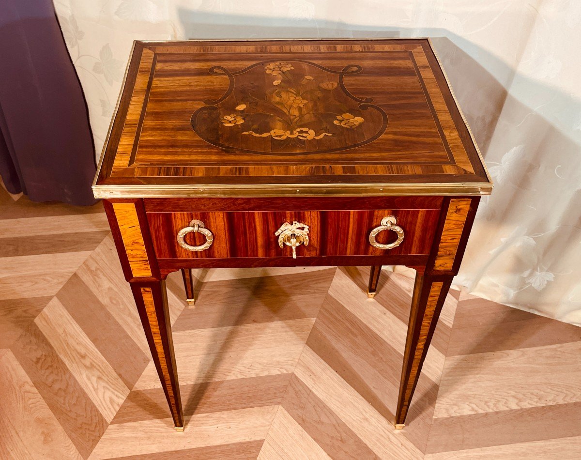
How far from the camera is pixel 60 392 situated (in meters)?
1.21

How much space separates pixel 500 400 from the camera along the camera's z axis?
1.22 meters

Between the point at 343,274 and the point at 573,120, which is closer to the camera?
the point at 573,120

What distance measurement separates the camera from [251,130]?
2.76 feet

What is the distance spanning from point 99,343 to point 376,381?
69 cm

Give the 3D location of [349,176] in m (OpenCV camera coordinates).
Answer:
(0.09, -0.08, 0.75)

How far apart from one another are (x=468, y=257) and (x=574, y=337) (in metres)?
0.33

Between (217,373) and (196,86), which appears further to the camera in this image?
(217,373)

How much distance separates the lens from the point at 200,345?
1.32 metres

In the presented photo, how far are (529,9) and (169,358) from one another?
3.24ft

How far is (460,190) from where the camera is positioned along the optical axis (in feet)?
2.43

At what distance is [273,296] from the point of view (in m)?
1.43

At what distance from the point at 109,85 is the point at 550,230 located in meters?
1.19

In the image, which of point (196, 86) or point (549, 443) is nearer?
point (196, 86)

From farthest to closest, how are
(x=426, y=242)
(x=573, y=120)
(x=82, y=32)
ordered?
(x=82, y=32), (x=573, y=120), (x=426, y=242)

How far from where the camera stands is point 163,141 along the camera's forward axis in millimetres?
816

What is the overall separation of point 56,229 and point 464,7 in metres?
1.28

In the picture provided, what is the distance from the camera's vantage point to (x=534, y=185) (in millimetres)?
1237

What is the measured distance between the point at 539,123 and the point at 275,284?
0.77 m

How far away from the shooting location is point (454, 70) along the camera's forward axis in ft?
3.86

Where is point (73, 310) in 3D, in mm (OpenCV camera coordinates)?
(-571, 212, 1378)

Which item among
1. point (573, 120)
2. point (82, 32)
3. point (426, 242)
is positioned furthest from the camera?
point (82, 32)

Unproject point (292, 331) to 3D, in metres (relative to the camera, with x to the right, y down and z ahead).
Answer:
(0.01, 0.26, 1.35)
